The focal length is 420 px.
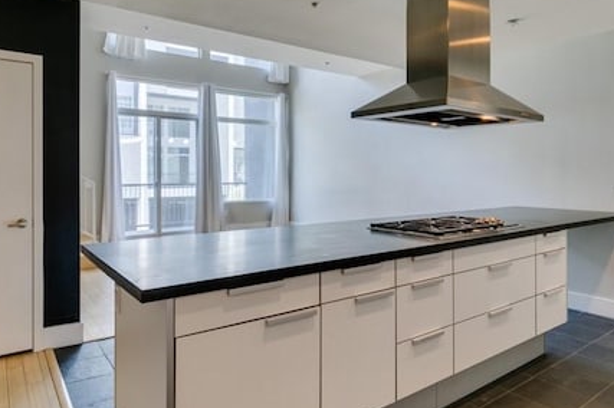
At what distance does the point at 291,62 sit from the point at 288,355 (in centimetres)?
503

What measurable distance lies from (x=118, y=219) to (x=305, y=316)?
5.65 metres

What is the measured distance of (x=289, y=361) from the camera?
1.58 metres

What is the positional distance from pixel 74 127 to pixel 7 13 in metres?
0.84

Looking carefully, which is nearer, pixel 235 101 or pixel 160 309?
pixel 160 309

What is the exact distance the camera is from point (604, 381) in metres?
2.66

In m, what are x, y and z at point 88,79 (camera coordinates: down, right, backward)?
(-1.92, -3.38, -6.16)

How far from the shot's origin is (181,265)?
5.09 feet

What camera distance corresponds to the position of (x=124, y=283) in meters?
1.35

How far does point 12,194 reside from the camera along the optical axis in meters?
2.68

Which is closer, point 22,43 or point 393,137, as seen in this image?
point 22,43

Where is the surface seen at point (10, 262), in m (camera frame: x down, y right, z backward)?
(0.38, -1.96, -2.70)

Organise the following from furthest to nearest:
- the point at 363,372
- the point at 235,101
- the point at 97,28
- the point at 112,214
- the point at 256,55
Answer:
1. the point at 235,101
2. the point at 112,214
3. the point at 256,55
4. the point at 97,28
5. the point at 363,372

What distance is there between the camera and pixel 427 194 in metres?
6.11

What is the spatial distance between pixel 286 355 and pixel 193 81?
21.5 ft

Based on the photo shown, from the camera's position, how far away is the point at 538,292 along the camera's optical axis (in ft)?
8.92

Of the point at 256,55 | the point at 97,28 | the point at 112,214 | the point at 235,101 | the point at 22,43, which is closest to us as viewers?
the point at 22,43

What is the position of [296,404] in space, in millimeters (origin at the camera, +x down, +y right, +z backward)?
(727, -44, -1614)

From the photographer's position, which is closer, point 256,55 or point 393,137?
point 256,55

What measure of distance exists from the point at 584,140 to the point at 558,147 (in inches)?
9.8

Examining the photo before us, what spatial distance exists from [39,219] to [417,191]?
15.9ft

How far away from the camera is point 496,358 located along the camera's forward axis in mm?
2635

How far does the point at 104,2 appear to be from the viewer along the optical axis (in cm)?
296
